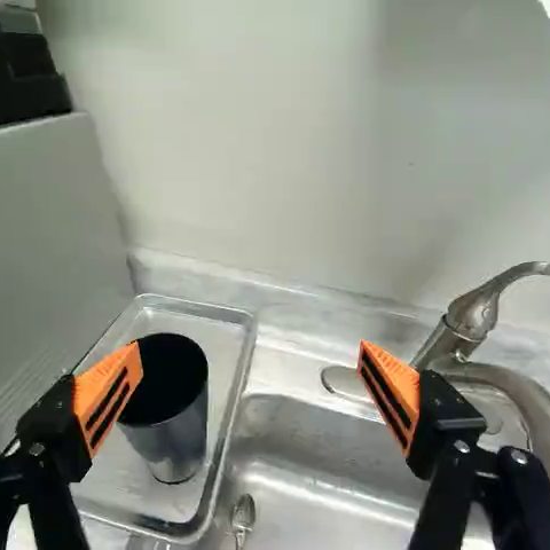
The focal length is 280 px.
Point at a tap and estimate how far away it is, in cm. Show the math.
Pixel: (466, 325)
Edges: (464, 293), (494, 325)
Apparent span = √((494 − 464)² + (325 − 293)²) = 44 px
True span ≈ 4.6 cm
Distance from the camera = focal length × true span ÷ apparent span = 280 × 4.6 ÷ 44 = 29.3 cm
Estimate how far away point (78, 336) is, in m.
0.378
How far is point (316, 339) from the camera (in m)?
0.494
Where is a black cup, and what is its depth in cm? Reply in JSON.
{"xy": [177, 441], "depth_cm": 23.4}
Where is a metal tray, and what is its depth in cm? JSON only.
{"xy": [220, 344], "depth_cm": 47.2}
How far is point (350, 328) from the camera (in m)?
0.470
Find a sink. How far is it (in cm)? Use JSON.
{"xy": [322, 453], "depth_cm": 45.9}
